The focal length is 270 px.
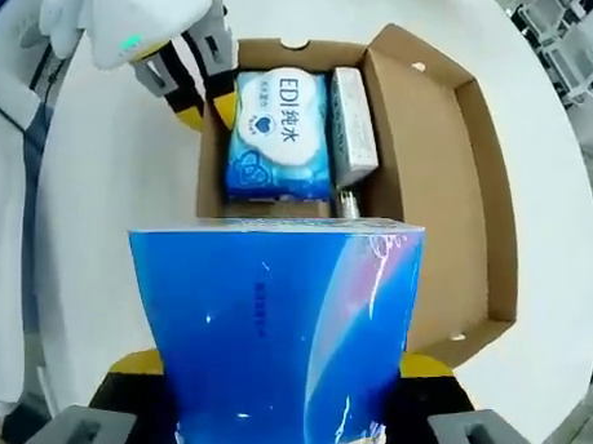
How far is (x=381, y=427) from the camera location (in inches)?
2.96

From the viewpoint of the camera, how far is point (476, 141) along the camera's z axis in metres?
0.27

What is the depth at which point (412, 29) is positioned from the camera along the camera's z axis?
0.38 metres

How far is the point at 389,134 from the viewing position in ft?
0.71

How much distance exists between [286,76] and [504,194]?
0.27 metres

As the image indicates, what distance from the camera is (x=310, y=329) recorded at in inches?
2.80

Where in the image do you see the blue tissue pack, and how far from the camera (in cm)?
(275, 351), 7.1 cm

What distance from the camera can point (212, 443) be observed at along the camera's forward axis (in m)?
0.07

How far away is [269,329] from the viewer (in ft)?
0.23

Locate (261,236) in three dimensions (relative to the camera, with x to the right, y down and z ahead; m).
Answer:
(-0.009, 0.004, 0.072)

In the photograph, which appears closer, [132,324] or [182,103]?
[182,103]

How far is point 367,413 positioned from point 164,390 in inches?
2.69

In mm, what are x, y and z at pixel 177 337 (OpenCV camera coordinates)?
(-36, 35, 72)

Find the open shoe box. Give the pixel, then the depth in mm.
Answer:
(483,176), 266 mm

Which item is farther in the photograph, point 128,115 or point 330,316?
point 128,115

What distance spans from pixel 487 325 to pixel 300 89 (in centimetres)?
31.2

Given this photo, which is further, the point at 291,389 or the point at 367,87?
the point at 367,87

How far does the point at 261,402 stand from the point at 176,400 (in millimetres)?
30

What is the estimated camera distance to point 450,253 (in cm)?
22.3
